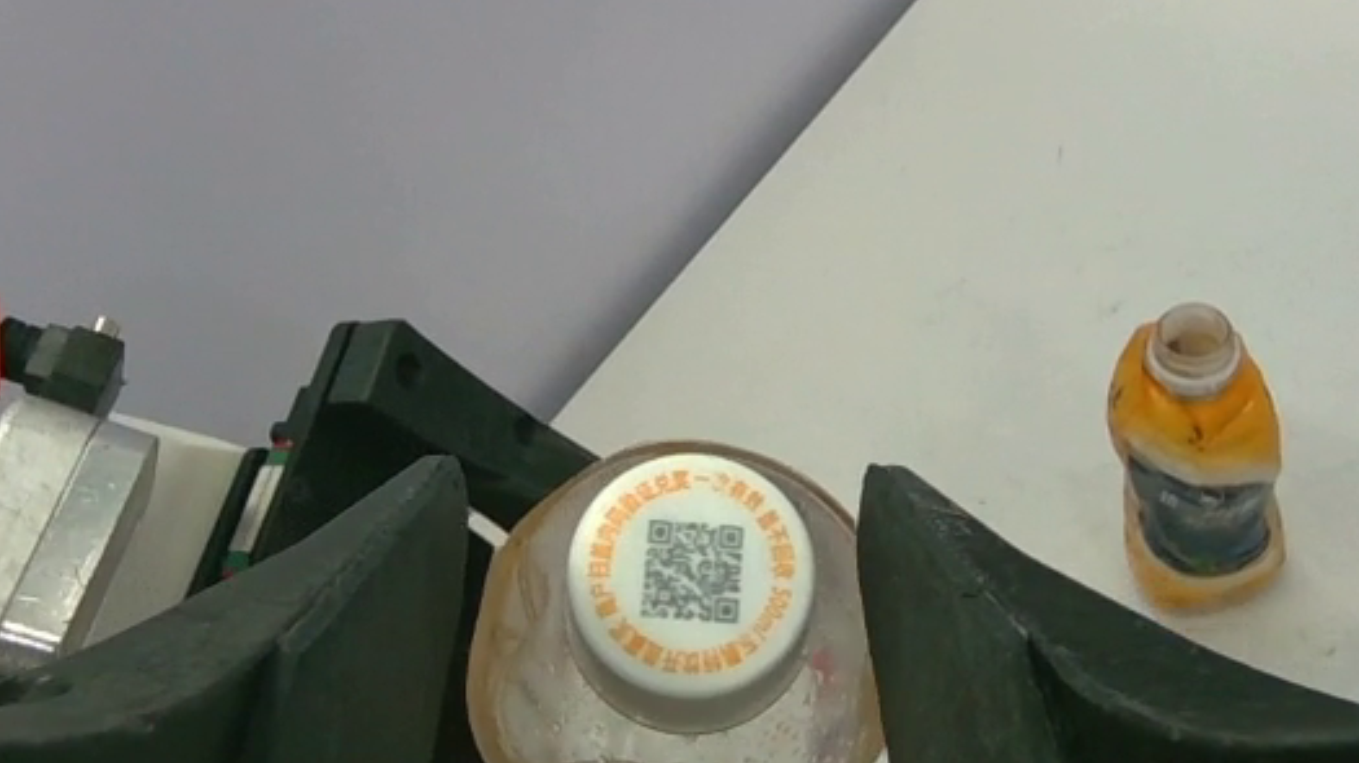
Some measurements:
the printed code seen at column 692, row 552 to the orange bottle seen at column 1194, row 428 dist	13 in
